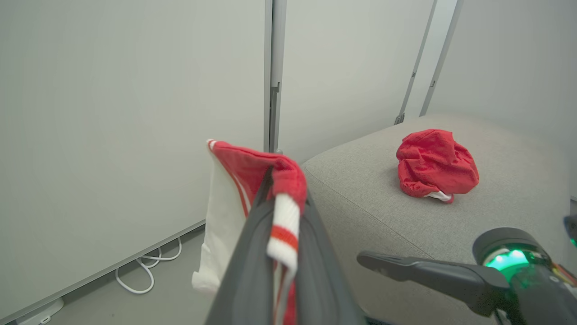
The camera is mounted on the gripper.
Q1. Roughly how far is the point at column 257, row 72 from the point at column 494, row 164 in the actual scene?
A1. 71.9 cm

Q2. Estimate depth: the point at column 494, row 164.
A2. 58.3 cm

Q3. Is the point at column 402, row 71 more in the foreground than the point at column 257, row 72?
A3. nope

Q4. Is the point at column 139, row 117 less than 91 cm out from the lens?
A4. yep

